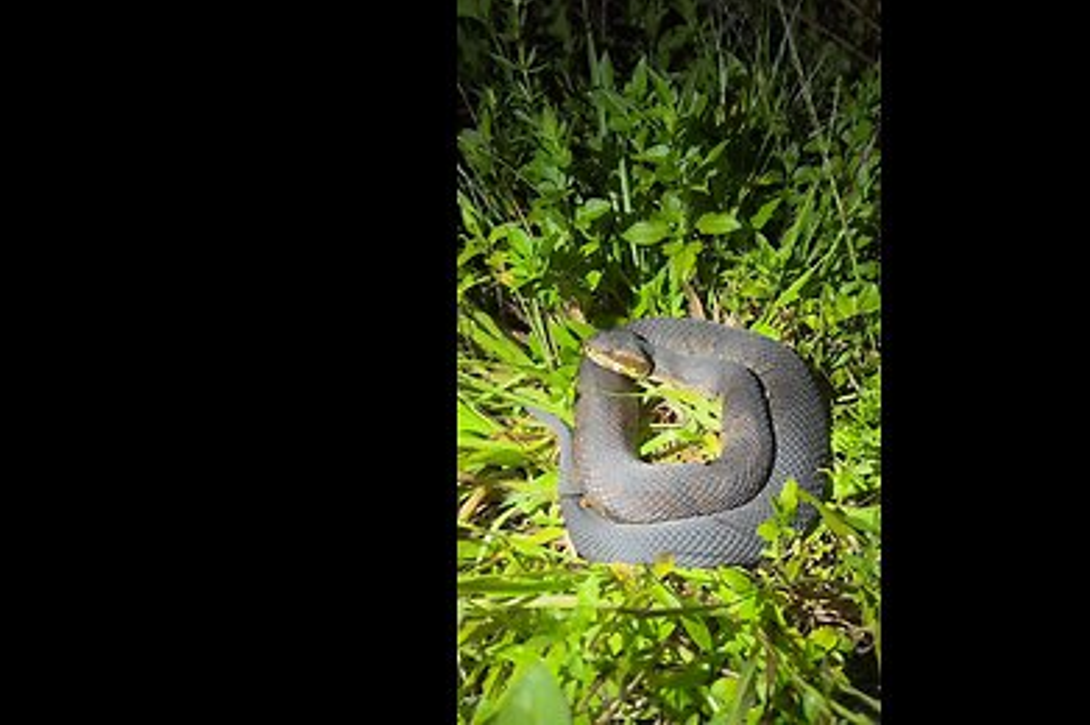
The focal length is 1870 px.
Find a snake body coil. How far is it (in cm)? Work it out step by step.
Position in the image: (689, 489)
Endpoints: (564, 514), (812, 380)
Size in pixels = √((812 - 564)² + (514 - 380)²) = 282 px
Actual size ≈ 20.0 cm
Depth = focal length × actual size / size in pixels = 1870 × 20.0 / 282 = 132.6 cm
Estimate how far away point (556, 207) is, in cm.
127.3
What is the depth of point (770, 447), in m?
1.321
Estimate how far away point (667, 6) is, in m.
1.239
